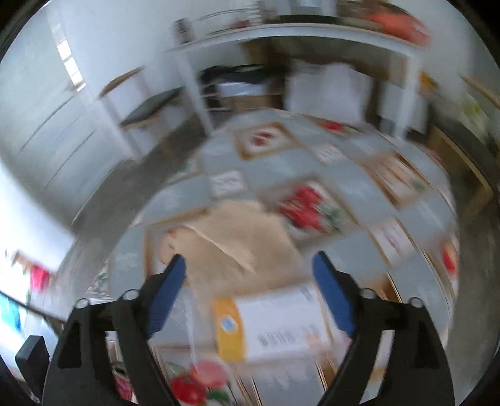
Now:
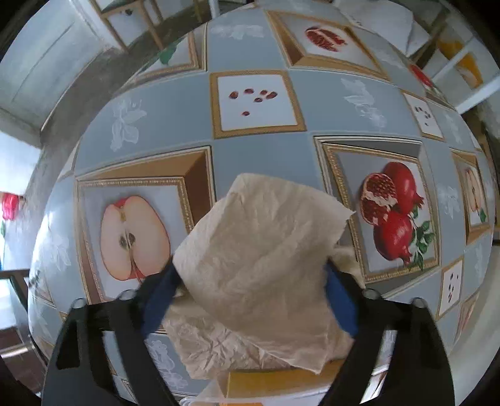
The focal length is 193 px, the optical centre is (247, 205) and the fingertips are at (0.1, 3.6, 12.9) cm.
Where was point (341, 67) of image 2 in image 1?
[270, 153]
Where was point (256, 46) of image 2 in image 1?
[227, 157]
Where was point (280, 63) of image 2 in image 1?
[238, 163]
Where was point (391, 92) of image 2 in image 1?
[302, 153]
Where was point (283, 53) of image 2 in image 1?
[240, 157]
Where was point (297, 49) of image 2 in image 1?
[247, 152]
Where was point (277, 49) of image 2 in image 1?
[237, 155]
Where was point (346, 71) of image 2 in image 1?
[273, 154]
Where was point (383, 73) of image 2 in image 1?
[298, 144]
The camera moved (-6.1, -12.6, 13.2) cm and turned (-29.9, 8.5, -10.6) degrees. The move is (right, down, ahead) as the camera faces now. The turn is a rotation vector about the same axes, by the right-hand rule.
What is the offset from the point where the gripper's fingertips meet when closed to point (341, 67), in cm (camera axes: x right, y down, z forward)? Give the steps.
Same point in image 1: (270, 153)
Lens distortion: too large to triangulate
Estimated depth ≈ 13.7 cm
Right of the camera ≈ 9.3 cm
Down from the camera ≈ -13.7 cm
Offset = (right, down, depth) - fingertips = (9.3, -13.7, 13.7) - (0.1, 3.6, 12.9) = (9.2, -17.3, 0.8) cm
If I closed now, would that point be between the fingertips? no
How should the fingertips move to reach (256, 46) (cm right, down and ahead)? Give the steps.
Same point in image 1: (227, 157)
Lens distortion: noticeable, but triangulation still works here
Without the rotation = (227, 157) rotated by (29.9, -8.5, 10.6) degrees = (209, 8)
Shift in x = 209 - 256 = -47 px
Pixels from centre = 209 - 247 = -38 px
Depth = (focal length * move right - pixels from centre * move ahead) / shift = (193 * (-6.1) - (-38) * 13.2) / (-47) = (-1177.3 - (-501.6)) / (-47) = -675.7 / (-47) = 14.4 cm
Right of the camera ≈ 1.0 cm
Down from the camera ≈ -16.0 cm
Offset = (right, down, depth) - fingertips = (1.0, -16.0, 14.4) - (0.1, 3.6, 12.9) = (0.9, -19.6, 1.5) cm
If I closed now, would that point be between the fingertips? no
